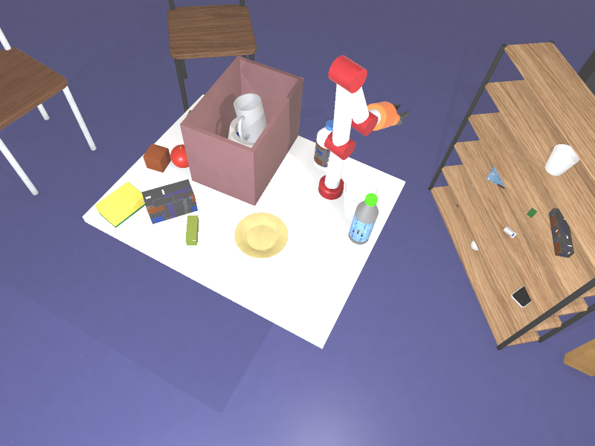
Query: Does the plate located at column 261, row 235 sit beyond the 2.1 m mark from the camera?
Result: Nope.
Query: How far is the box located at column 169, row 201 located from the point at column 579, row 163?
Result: ~1.4 m.
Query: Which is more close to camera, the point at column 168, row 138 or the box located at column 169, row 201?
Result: The box located at column 169, row 201.
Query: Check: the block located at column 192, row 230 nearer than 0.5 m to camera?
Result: Nope.
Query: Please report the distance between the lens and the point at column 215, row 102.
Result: ~1.2 m.
